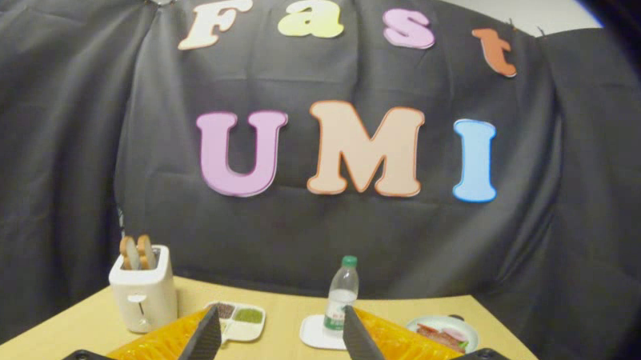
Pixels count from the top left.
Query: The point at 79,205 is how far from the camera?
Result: approx. 65.4cm
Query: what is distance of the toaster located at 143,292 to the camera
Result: approx. 37.6cm
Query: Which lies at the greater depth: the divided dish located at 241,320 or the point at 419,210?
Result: the point at 419,210
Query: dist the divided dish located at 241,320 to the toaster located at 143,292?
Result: approx. 24.1cm
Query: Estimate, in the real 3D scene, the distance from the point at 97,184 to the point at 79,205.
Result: approx. 12.1cm
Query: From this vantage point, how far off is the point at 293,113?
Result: approx. 77.7cm
